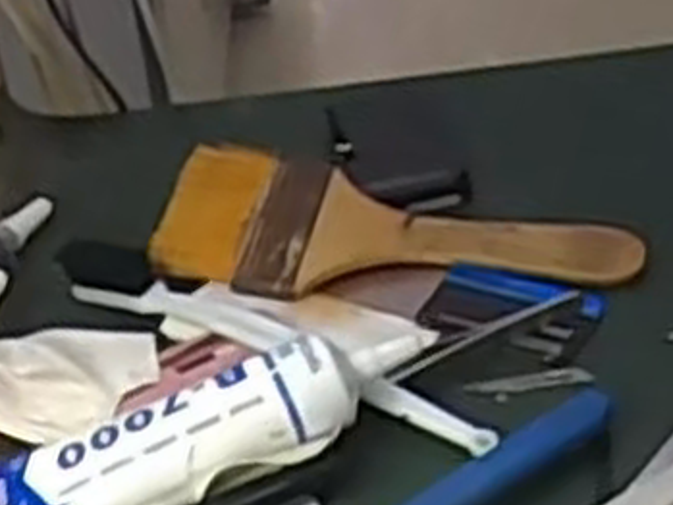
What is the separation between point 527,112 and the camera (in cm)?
59.3

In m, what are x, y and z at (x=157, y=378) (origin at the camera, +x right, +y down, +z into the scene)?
(-0.056, 0.039, 0.477)

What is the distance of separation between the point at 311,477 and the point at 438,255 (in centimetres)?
11.4

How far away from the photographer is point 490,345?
471 millimetres

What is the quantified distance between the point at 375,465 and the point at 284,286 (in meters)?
0.09

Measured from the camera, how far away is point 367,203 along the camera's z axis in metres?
0.53

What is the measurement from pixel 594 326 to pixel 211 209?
14.4cm

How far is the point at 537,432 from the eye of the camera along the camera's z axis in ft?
1.41

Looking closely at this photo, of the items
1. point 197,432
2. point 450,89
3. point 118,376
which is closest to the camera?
point 197,432

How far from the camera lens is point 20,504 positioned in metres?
0.42

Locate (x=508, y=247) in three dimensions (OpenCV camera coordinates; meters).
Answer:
(0.058, -0.002, 0.510)

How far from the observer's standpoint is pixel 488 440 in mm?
434

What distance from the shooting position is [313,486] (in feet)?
1.40

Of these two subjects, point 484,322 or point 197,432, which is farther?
point 484,322

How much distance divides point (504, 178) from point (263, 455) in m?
0.18

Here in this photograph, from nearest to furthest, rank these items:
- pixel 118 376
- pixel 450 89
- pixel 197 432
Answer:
1. pixel 197 432
2. pixel 118 376
3. pixel 450 89

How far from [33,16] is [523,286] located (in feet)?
0.73

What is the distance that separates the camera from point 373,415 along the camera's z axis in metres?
0.45

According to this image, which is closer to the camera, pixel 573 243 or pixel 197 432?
pixel 197 432

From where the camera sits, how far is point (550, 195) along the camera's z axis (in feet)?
1.79

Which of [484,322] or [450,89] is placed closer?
[484,322]

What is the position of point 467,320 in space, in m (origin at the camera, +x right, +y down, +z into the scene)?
(0.043, 0.022, 0.492)

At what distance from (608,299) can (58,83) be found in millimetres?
257
